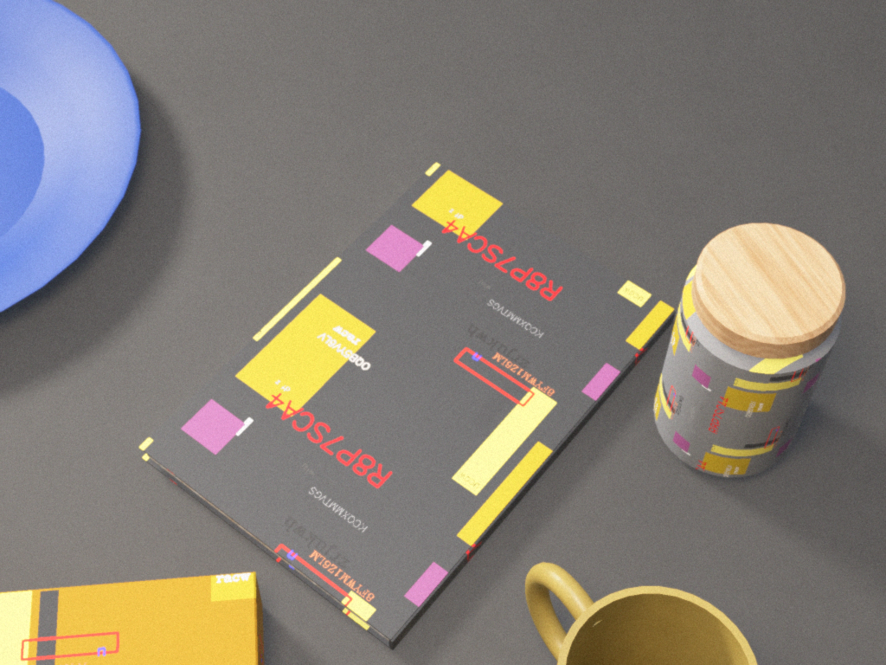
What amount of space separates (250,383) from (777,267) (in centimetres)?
25.3

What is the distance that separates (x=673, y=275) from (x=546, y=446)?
0.423 feet

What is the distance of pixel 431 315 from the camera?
2.369 ft

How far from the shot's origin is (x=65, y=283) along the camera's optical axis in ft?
2.437

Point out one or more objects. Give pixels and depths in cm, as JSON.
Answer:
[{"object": "book", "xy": [408, 399], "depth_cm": 69.5}, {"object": "jar", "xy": [747, 348], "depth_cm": 59.8}]

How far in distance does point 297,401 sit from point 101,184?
165 millimetres

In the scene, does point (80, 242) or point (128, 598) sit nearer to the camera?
point (128, 598)

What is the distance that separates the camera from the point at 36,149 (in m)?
0.787

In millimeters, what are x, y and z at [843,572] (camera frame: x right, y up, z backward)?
(181, -109, -660)

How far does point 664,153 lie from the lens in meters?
0.798

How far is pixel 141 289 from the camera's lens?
74.1cm

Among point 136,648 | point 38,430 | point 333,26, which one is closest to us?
point 136,648

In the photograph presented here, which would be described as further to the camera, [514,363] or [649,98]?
[649,98]

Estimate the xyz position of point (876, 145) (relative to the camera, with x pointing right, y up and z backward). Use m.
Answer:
(0.238, 0.103, -0.804)

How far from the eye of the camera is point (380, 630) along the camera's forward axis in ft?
2.065

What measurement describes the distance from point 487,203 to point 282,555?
0.729 feet

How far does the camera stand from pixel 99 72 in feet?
2.617

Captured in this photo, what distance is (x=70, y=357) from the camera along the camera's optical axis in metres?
0.718
